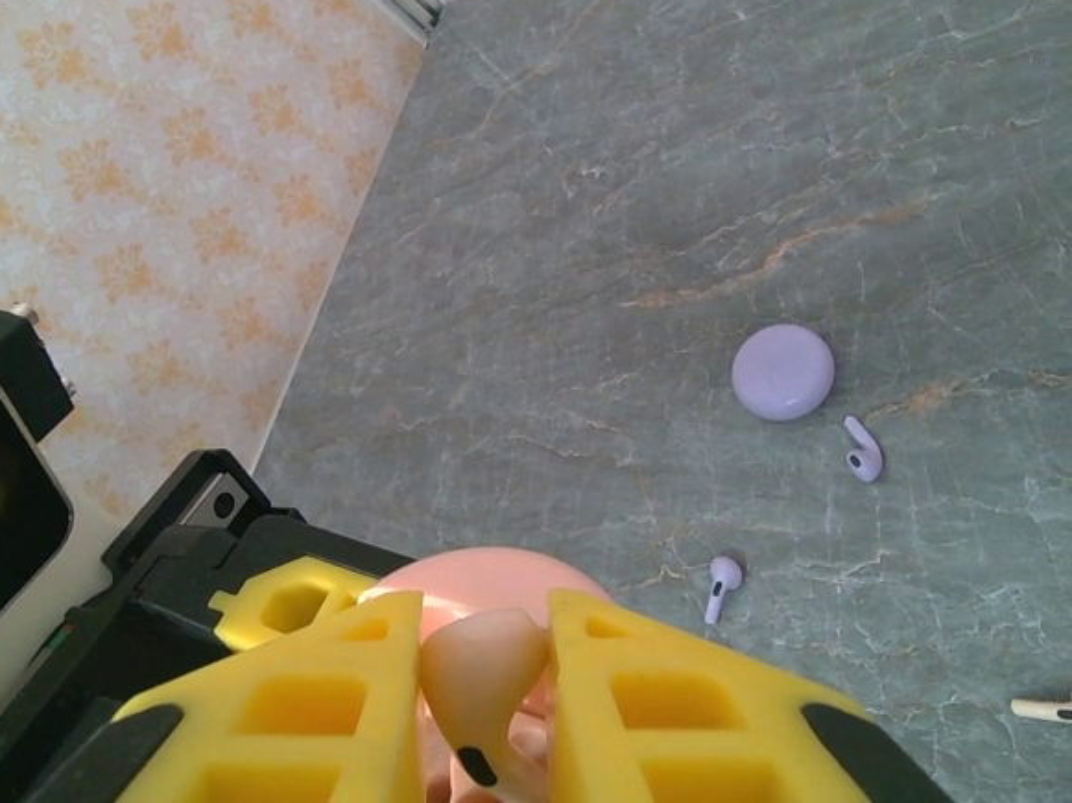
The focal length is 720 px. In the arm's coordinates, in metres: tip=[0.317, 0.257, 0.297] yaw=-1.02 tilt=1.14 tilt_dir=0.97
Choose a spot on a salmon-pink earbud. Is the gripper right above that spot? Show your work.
Salmon-pink earbud: at (491, 671)
Going straight down, the gripper lands at: (974, 714)
Error right in the picture ≈ 0.005 m, after correcting for the viewing angle (in raw pixels, the point is left of the landing spot)
Error up in the picture ≈ -0.007 m, after correcting for the viewing angle (in raw pixels, the point is above the landing spot)
Picture right, in the arm's axes = (cos(yaw), sin(yaw)) = (cos(-1.02), sin(-1.02)) = (0.523, -0.852)
Picture up, in the arm's axes = (-sin(yaw), cos(yaw)) = (0.852, 0.523)
Move = error right × picture right + error up × picture up = 0.005 × (0.523, -0.852) + (-0.007) × (0.852, 0.523) = (-0.003, -0.008) m
New position = tip + move = (0.317, 0.257) + (-0.003, -0.008) = (0.314, 0.249) m
Length of the move = √((-0.003)² + (-0.008)²) = 0.009 m
Lined up (within 0.02 m)? 0.009 < 0.02, so yes
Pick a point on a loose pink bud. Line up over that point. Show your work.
Loose pink bud: at (1045, 707)
Going straight down, the gripper lands at: (974, 714)
Error right in the picture ≈ 0.024 m
Error up in the picture ≈ 0.001 m
Picture right, in the arm's axes = (cos(yaw), sin(yaw)) = (cos(-1.02), sin(-1.02)) = (0.523, -0.852)
Picture up, in the arm's axes = (-sin(yaw), cos(yaw)) = (0.852, 0.523)
Move = error right × picture right + error up × picture up = 0.024 × (0.523, -0.852) + 0.001 × (0.852, 0.523) = (0.013, -0.020) m
New position = tip + move = (0.317, 0.257) + (0.013, -0.020) = (0.330, 0.237) m
Length of the move = √(0.013² + (-0.020)²) = 0.024 m
Lined up before moving (within 0.02 m)? 0.024 ≥ 0.02, so no
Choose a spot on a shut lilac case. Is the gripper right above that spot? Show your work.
Shut lilac case: at (783, 371)
Going straight down, the gripper lands at: (974, 714)
Error right in the picture ≈ -0.034 m
Error up in the picture ≈ 0.152 m
Picture right, in the arm's axes = (cos(yaw), sin(yaw)) = (cos(-1.02), sin(-1.02)) = (0.523, -0.852)
Picture up, in the arm's axes = (-sin(yaw), cos(yaw)) = (0.852, 0.523)
Move = error right × picture right + error up × picture up = -0.034 × (0.523, -0.852) + 0.152 × (0.852, 0.523) = (0.112, 0.108) m
New position = tip + move = (0.317, 0.257) + (0.112, 0.108) = (0.429, 0.365) m
Length of the move = √(0.112² + 0.108²) = 0.156 m
Lined up (within 0.02 m)? 0.156 ≥ 0.02, so no
